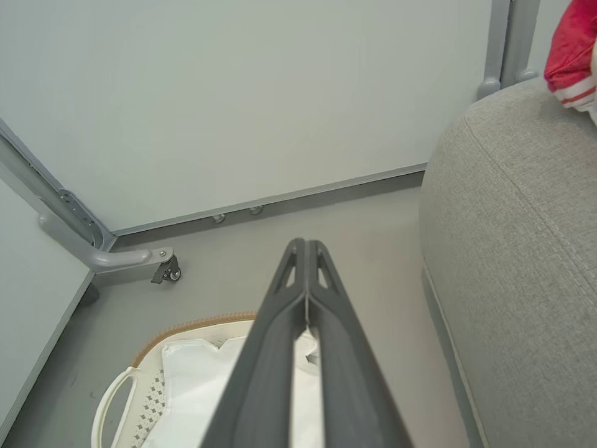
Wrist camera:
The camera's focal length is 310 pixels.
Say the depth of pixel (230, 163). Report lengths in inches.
27.1 inches

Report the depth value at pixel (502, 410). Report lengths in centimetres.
24.0 centimetres

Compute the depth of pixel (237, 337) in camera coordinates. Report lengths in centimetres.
45.8 centimetres

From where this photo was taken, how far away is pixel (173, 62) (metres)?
0.541 metres

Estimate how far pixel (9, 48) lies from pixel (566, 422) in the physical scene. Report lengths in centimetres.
87.4 centimetres

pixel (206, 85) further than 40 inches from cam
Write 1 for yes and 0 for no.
0

